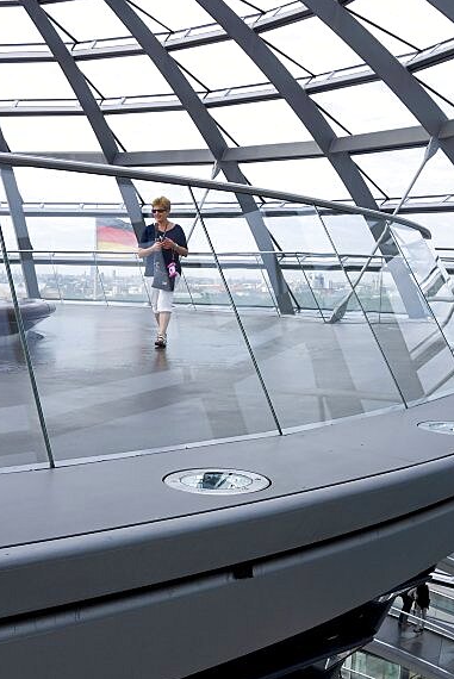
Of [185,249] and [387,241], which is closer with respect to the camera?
[185,249]

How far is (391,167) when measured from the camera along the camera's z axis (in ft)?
74.8

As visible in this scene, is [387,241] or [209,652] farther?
[387,241]

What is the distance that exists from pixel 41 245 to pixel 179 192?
3.33 ft

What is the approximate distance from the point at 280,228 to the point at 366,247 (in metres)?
1.03

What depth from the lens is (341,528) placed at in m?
3.68

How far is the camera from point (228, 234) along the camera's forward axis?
5479mm

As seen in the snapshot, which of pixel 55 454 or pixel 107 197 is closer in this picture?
pixel 55 454

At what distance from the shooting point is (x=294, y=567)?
11.7 ft

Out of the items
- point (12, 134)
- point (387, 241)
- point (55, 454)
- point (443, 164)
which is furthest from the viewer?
point (12, 134)

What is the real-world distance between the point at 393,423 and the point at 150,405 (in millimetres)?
1552

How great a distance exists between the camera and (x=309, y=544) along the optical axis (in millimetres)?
3629

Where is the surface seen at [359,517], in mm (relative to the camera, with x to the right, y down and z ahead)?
(579, 781, 3741)

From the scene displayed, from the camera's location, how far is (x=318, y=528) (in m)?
3.56

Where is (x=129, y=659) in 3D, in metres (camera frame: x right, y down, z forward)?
(-0.37, 1.20, 3.20)

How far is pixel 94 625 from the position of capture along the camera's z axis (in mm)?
2972

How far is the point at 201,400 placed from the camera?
4.87 m

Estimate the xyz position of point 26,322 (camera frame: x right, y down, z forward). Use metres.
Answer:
(-1.02, -0.09, 4.40)

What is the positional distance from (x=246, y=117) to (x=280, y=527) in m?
21.6

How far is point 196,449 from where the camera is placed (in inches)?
171

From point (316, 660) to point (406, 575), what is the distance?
65cm

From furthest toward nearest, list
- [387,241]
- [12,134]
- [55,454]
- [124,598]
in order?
[12,134] → [387,241] → [55,454] → [124,598]

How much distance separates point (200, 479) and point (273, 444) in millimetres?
895
